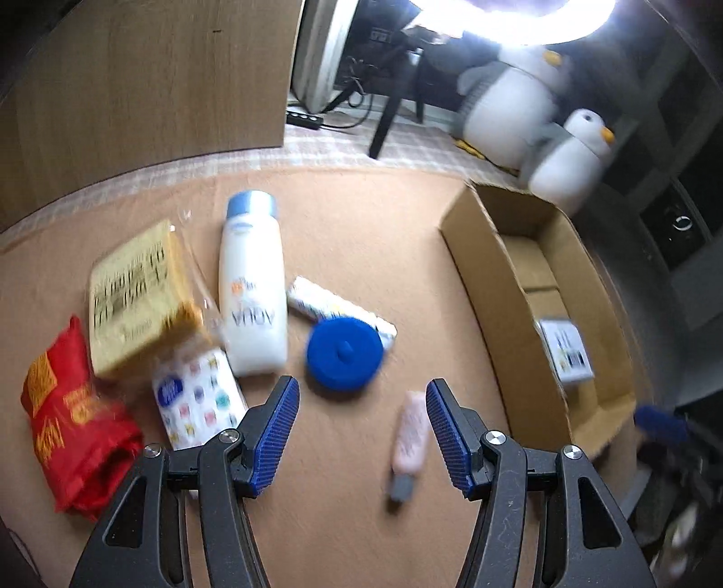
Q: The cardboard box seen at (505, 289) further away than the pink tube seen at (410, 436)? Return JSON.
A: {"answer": true}
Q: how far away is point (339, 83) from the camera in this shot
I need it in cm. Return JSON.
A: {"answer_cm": 31.2}
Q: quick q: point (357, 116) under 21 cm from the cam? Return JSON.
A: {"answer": false}
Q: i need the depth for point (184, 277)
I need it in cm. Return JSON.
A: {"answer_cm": 13.9}
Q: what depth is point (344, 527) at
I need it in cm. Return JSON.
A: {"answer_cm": 14.0}
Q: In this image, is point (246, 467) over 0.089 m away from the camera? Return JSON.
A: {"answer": false}
